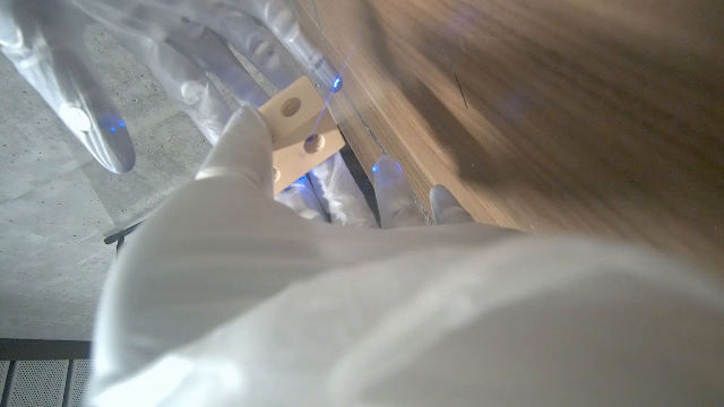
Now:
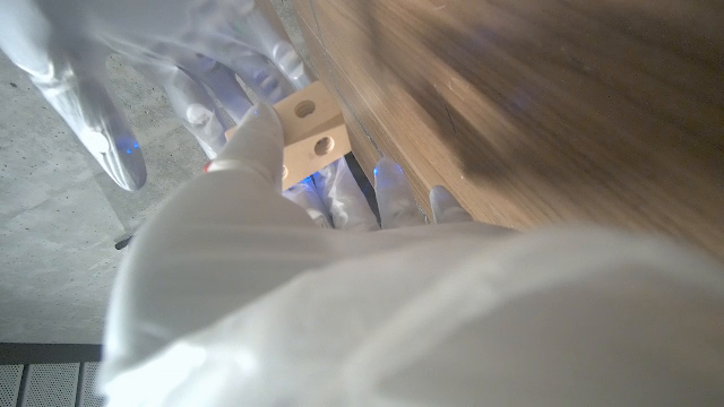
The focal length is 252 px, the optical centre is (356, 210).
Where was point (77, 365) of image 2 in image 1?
[66, 362]
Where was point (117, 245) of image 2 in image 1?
[106, 240]
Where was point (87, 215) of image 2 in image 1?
[74, 208]
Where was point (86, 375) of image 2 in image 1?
[75, 373]
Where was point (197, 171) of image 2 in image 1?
[189, 164]
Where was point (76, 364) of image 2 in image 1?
[65, 361]
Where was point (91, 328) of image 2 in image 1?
[81, 324]
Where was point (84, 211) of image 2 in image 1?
[70, 204]
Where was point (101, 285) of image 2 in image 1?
[90, 281]
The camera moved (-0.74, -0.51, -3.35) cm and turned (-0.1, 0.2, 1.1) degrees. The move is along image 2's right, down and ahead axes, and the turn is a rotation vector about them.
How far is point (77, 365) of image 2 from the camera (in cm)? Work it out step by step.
In image 1: (66, 362)
Lens distortion: small, but non-square pixels can throw off triangulation
Depth: about 115.7 cm
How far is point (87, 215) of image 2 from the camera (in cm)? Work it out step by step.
In image 1: (74, 208)
Lens distortion: small
Corrected for the turn = (74, 208) rotated by (0.1, -0.2, -1.1) degrees = (72, 213)
Parallax in x = 72 - 87 = -15 px
Pixels from centre = 72 - 356 = -284 px
Depth = (focal length * move right - pixels from centre * move ahead) / parallax = (252 * (-0.74) - (-284) * (-3.35)) / (-15) = (-186.48 - 951.4) / (-15) = -1137.88 / (-15) = 75.9 cm
